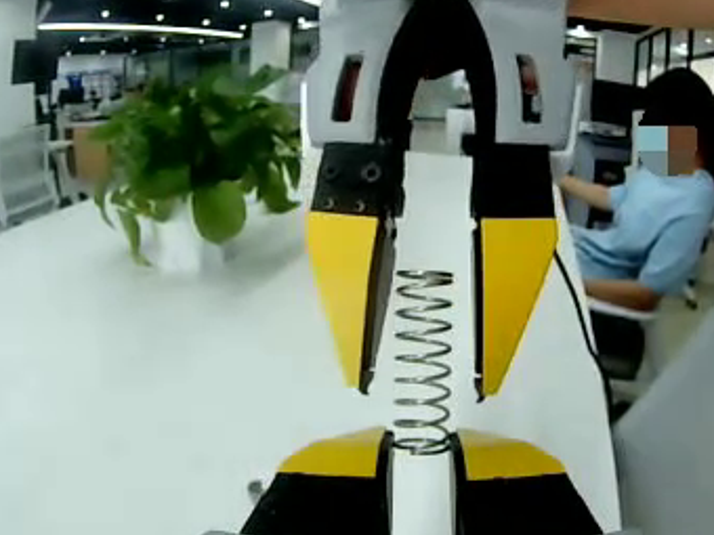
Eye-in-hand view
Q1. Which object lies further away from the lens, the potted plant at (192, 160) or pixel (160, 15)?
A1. pixel (160, 15)

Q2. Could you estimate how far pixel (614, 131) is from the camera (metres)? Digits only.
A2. 2.698

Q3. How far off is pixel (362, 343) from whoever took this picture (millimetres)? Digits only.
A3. 119

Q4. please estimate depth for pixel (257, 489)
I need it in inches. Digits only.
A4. 9.2

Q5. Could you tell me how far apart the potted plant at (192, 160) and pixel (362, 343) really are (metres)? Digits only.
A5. 0.508

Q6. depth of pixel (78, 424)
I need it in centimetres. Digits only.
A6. 33.7

